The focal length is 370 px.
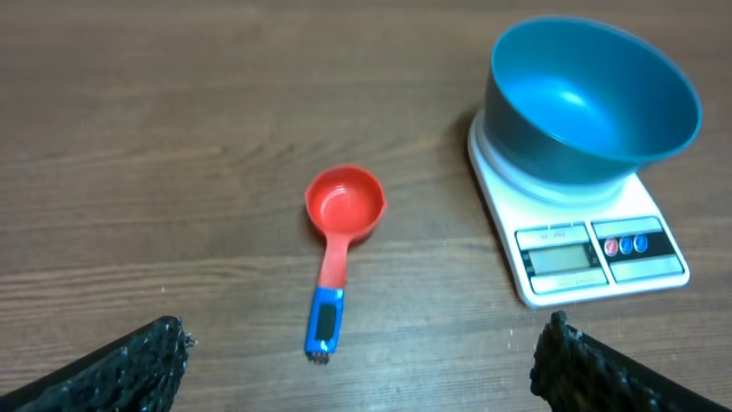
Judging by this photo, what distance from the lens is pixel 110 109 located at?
0.384m

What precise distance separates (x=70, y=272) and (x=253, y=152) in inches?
7.02

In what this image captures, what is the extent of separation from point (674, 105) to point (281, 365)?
379 mm

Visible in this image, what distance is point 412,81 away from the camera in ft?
1.442

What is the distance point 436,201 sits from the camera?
1.149 ft

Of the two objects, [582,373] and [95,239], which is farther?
[95,239]

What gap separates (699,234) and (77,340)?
1.771ft

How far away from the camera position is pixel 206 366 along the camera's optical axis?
262 millimetres

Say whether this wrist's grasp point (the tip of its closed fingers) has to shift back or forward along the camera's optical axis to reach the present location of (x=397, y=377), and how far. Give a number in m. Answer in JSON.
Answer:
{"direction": "forward", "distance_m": 0.172}

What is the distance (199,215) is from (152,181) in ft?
0.202

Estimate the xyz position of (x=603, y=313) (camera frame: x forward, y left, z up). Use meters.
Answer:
(0.304, -0.195, -0.087)

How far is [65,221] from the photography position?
0.314m

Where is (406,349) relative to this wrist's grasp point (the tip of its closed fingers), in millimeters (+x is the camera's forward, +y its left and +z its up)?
(183, -30, -73)

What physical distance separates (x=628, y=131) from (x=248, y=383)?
0.390 metres

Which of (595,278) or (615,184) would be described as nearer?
(595,278)

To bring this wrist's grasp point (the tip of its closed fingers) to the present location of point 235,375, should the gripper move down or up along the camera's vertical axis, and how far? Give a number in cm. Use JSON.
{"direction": "down", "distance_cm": 8.5}

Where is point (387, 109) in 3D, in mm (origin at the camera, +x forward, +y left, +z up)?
(412, -22, 108)

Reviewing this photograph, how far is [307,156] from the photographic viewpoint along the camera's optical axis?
0.369 metres

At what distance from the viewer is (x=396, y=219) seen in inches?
13.27

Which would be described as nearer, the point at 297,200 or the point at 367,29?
the point at 297,200

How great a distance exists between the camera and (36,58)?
41.7 centimetres

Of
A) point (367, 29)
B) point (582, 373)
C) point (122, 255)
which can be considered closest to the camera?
point (582, 373)

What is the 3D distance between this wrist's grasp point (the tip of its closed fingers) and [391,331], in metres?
0.200

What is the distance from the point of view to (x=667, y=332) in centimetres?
29.9

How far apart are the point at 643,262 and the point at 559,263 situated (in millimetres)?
76

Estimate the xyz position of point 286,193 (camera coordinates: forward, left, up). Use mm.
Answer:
(343, 74, 12)

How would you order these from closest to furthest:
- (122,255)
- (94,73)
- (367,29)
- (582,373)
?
(582,373) < (122,255) < (94,73) < (367,29)
